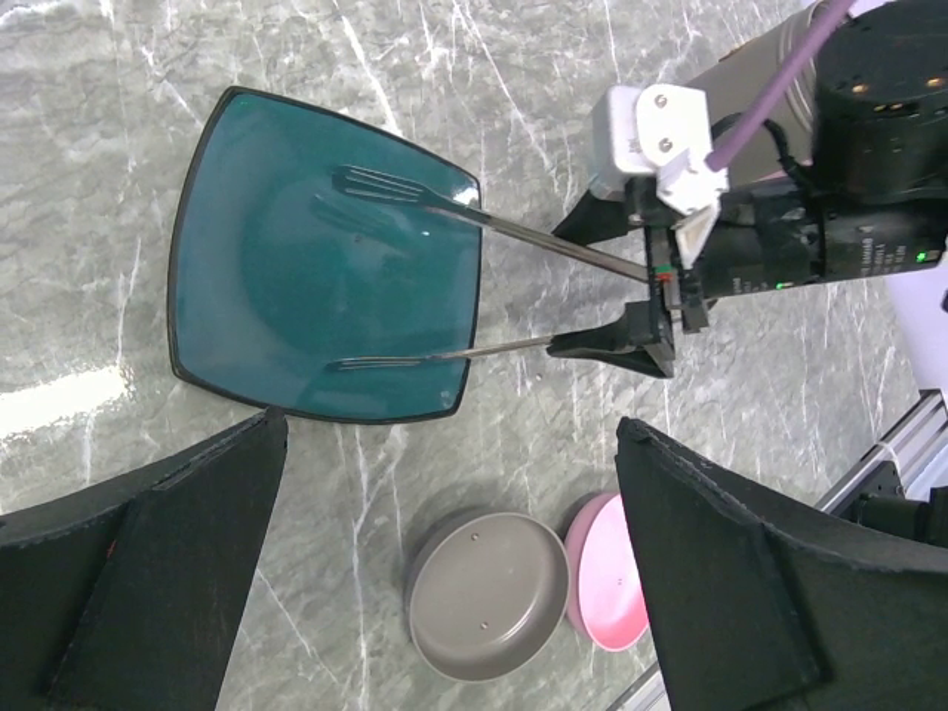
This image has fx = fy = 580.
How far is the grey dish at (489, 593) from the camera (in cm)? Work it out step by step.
True span ≈ 10.7 cm
Edge pixels: (481, 682), (496, 512)
Span in the image = sqrt((496 - 481)^2 + (682 - 512)^2) = 171 px
Distance = focal length * true span / span in the image = 580 * 10.7 / 171 = 36.3 cm
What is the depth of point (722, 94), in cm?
46.1
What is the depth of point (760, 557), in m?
0.074
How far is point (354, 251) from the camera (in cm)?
36.0
